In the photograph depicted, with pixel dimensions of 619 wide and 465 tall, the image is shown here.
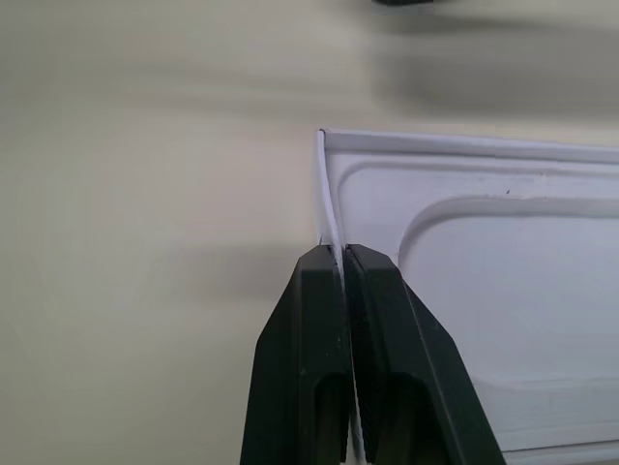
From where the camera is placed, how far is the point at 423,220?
0.116 m

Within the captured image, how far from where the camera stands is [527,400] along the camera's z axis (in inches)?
3.72

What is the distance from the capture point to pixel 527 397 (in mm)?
95

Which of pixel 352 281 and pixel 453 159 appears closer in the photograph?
pixel 352 281

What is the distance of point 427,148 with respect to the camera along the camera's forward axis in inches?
4.63

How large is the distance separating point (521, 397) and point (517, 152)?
2.91 inches

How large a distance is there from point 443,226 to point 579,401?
0.187ft

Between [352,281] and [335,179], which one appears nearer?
[352,281]

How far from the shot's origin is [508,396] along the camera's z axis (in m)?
0.094

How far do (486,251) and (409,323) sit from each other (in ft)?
0.214

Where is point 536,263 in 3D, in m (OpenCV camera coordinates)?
(0.072, 0.010, 0.117)

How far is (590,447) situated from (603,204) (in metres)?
0.076

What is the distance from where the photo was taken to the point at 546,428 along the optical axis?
0.092 meters

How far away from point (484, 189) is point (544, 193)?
21 millimetres

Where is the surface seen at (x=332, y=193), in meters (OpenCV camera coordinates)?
(0.008, -0.011, 0.108)

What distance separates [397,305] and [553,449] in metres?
0.063

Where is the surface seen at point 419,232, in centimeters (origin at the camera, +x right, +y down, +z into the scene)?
(3.5, 0.0, 11.6)

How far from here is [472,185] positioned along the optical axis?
0.119 m

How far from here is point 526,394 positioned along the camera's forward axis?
0.095 m

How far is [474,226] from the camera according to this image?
120mm

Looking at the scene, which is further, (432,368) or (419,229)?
(419,229)
